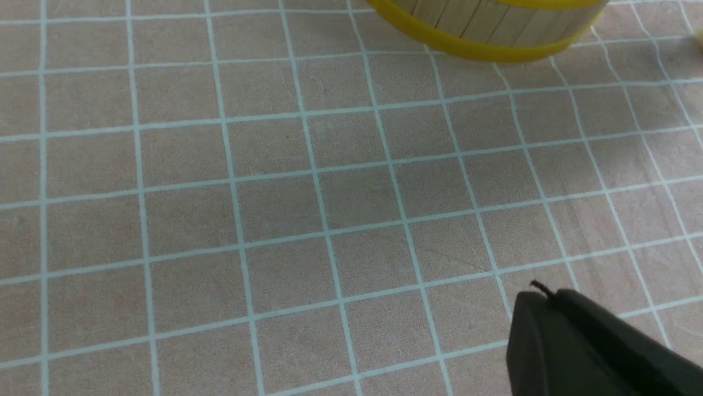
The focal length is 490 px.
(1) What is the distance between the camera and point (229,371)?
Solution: 0.251 metres
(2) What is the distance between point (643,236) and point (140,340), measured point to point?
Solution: 0.322 metres
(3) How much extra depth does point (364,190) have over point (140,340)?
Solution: 0.057 metres
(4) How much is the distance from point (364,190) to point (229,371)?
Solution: 0.128 metres
